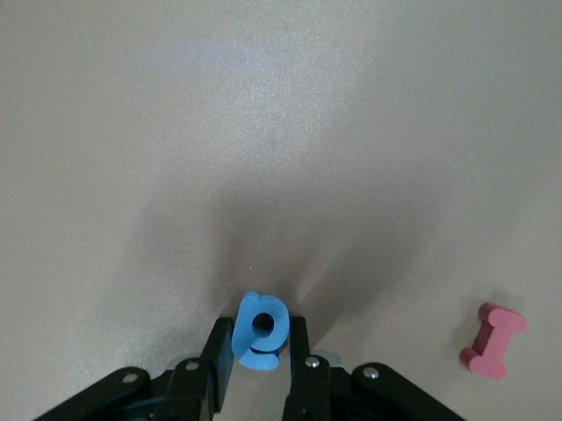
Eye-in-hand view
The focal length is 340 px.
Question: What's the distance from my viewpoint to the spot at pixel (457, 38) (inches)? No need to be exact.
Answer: 6

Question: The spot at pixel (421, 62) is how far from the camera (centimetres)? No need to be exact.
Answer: 14

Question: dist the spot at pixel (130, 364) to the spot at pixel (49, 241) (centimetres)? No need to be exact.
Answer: 7

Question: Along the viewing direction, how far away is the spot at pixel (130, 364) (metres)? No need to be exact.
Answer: 0.16

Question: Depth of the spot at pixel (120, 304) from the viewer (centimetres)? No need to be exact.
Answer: 15

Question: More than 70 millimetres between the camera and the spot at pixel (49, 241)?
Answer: Yes

